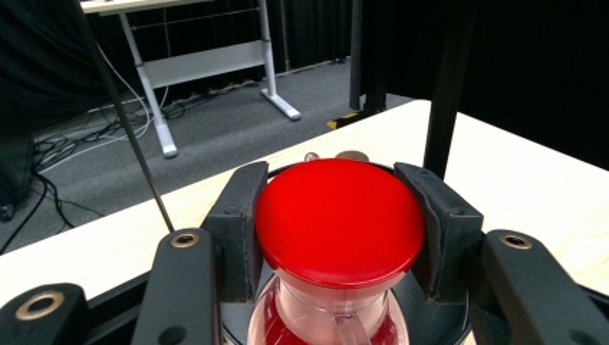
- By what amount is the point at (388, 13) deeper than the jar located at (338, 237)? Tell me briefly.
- Something like 1.22 m.
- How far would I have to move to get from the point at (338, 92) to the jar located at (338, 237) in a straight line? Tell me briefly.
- Around 2.15 m, point to point.
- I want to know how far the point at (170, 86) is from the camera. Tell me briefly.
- Depth: 2.01 m.
